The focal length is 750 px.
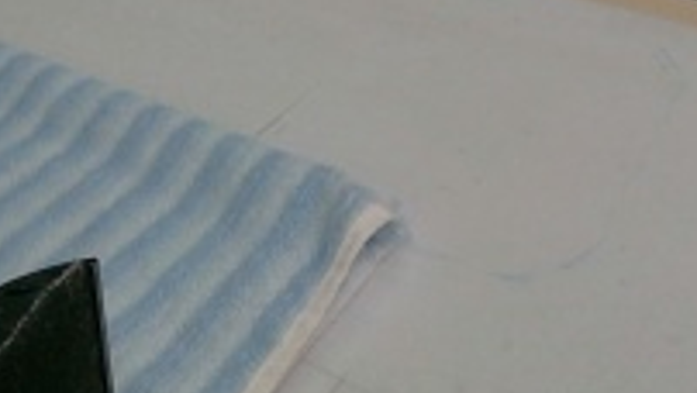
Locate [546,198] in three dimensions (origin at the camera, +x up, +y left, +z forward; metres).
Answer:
(-0.001, -0.072, 0.275)

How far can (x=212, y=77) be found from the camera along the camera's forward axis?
13.01 inches

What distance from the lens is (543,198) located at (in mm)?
275

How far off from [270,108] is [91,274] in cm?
22.0

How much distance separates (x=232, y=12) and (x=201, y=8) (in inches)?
0.63

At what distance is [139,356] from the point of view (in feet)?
0.709

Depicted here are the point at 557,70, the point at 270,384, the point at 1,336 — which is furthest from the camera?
the point at 557,70

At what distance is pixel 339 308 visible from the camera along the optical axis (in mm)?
234

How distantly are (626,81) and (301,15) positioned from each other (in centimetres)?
15.3

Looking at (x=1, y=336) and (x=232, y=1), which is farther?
(x=232, y=1)

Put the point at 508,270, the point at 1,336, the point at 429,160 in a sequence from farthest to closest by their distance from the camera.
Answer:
the point at 429,160
the point at 508,270
the point at 1,336

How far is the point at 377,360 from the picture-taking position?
0.218m

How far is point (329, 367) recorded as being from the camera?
0.216 metres

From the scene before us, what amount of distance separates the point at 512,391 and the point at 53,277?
15.3 cm

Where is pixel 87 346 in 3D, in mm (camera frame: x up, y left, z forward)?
(-19, 34, 95)

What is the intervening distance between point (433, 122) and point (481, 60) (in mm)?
54

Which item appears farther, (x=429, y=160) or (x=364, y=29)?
(x=364, y=29)

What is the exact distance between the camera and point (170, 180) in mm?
275

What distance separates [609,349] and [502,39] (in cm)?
18.2

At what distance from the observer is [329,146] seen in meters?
0.296

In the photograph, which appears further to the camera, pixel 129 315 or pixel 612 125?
pixel 612 125

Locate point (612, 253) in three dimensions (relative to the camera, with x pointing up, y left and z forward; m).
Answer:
(-0.019, -0.089, 0.254)

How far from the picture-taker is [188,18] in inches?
14.54
